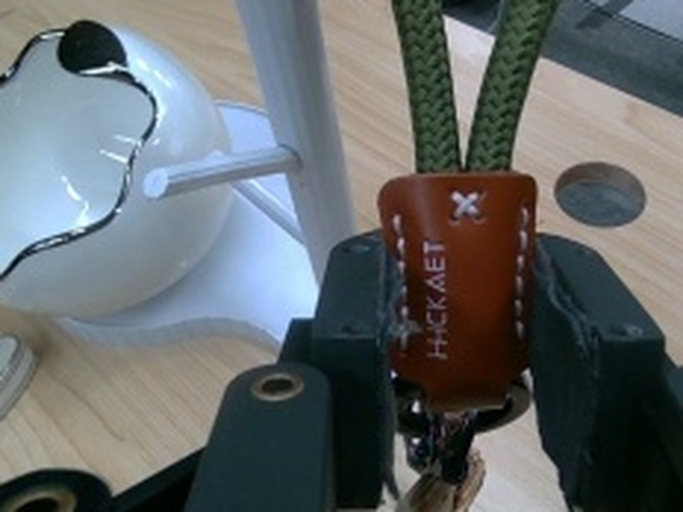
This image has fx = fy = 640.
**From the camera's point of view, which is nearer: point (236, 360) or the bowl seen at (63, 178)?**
point (236, 360)

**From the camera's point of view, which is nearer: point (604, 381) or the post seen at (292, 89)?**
point (604, 381)

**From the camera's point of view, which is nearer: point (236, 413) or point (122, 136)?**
point (236, 413)

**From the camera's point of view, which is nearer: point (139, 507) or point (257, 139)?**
point (139, 507)

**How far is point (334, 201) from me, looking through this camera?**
20.9 centimeters

